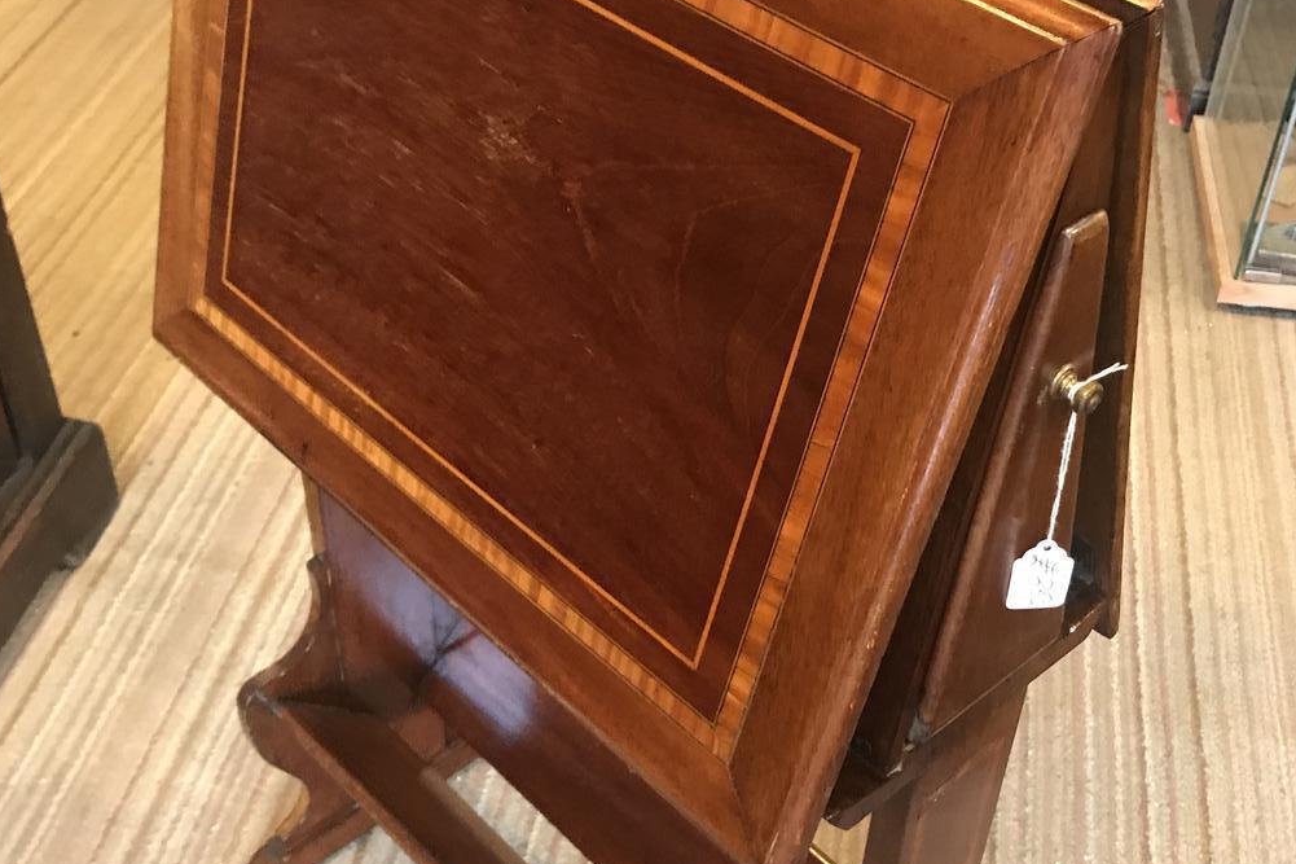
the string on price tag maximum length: 0.11 m
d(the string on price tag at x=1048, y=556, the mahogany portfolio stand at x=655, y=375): 0.19 m
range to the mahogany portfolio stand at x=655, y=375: 0.96 m
